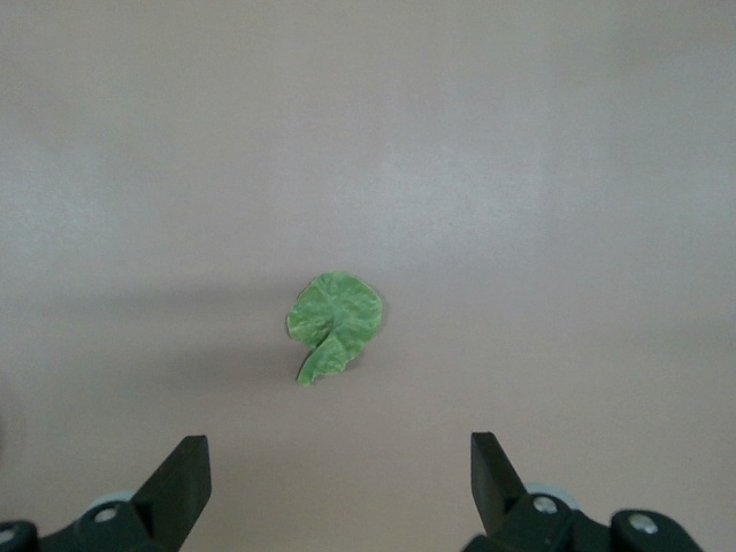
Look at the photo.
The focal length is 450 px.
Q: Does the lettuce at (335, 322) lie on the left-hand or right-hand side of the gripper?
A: left
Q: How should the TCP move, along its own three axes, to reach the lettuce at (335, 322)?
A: left by 2.9 cm, down by 3.8 cm, forward by 37.7 cm
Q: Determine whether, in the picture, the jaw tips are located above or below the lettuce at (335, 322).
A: below
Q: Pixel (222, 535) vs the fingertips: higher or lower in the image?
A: lower
